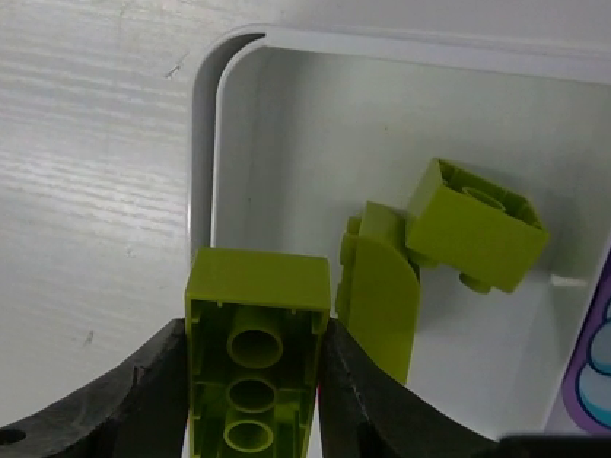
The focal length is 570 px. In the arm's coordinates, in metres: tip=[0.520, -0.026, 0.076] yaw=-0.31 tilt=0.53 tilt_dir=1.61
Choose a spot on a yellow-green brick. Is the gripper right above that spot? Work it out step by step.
Yellow-green brick: pixel (257, 416)
Spot straight below the gripper: (253, 330)
Gap right in the picture ≈ 0.003 m
Gap up in the picture ≈ -0.018 m
Picture right, in the arm's axes = (cos(yaw), sin(yaw)) = (cos(-0.31), sin(-0.31)) = (0.952, -0.305)
Picture up, in the arm's axes = (-sin(yaw), cos(yaw)) = (0.305, 0.952)
Move = gap right * picture right + gap up * picture up = 0.003 * (0.952, -0.305) + (-0.018) * (0.305, 0.952) = (-0.003, -0.018) m
New position = tip + move = (0.520, -0.026) + (-0.003, -0.018) = (0.517, -0.044) m
Distance to move = sqrt((-0.003)^2 + (-0.018)^2) = 0.018 m
Lined up (within 0.02 m)? 0.018 < 0.02, so yes
